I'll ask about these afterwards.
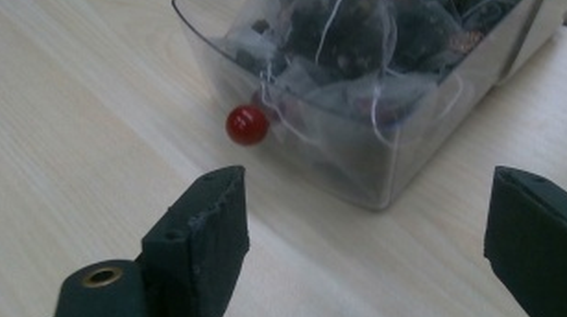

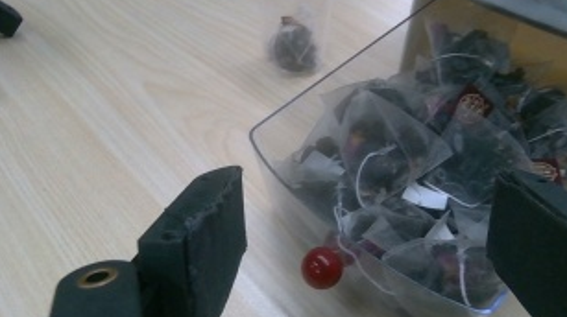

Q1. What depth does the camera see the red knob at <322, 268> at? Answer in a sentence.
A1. The camera is 16.3 centimetres from the red knob at <322, 268>.

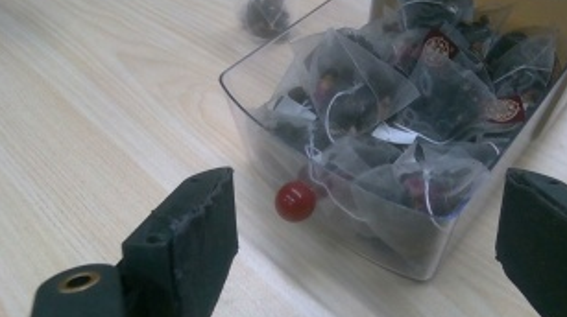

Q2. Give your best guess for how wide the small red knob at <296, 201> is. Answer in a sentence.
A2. That'd be about 1.7 centimetres.

